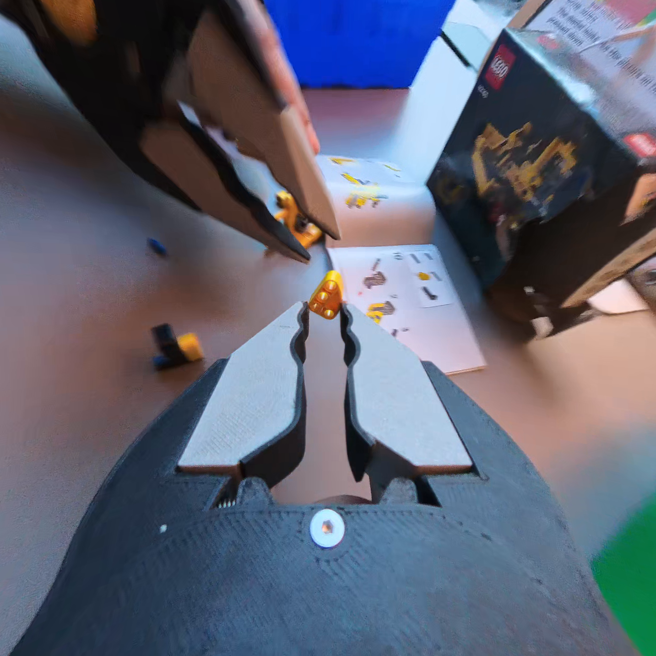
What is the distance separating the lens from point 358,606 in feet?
0.13

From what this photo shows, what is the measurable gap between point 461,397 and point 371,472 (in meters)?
0.03

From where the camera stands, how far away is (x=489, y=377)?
21.9 centimetres

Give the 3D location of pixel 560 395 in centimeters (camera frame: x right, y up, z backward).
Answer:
(18.3, -5.4, -22.5)

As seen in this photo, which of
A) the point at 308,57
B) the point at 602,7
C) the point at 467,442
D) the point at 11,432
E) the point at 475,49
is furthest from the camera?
the point at 475,49

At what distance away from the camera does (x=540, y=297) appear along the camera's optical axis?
25.1 cm

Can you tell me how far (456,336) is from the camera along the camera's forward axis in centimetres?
22.6

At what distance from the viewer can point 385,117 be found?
13.84 inches

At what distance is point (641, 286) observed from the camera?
0.681ft

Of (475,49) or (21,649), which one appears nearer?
(21,649)

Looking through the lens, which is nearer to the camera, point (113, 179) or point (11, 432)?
point (11, 432)

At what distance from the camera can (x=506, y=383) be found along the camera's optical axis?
0.721 feet

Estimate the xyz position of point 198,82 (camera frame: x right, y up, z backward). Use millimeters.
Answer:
(-55, 105, -124)

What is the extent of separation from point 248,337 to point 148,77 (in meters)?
0.14

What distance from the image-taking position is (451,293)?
243 millimetres

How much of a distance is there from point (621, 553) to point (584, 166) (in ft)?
0.75

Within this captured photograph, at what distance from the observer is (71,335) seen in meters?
0.17

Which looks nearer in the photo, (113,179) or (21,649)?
(21,649)

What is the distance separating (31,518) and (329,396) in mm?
156

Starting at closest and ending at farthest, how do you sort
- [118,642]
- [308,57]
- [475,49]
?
[118,642]
[308,57]
[475,49]

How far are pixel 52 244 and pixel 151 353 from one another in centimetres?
10.7

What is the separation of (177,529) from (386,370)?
0.07 metres

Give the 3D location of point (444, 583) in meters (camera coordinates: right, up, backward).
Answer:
(0.018, -0.039, -0.043)
